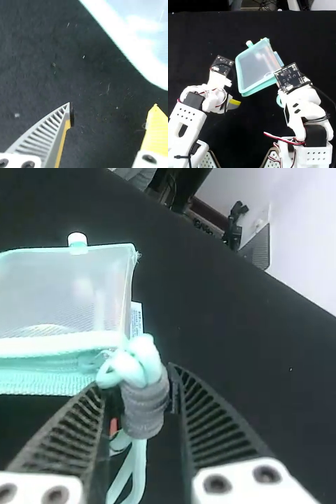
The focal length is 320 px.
Work out how far the point at x=152, y=262 is from the point at x=319, y=186. (in centimetres) 89.5
Depth estimate for the point at x=54, y=484, please. (in centimetres) 7.5
How far is the point at x=319, y=186 from where the picture was taken, in centimetres? 102.3
What's the spatial distance between the point at x=1, y=209 and the point at x=54, y=484, in centimetres? 33.6
What is the distance between the camera and the point at x=152, y=262, in centimetres? 39.6
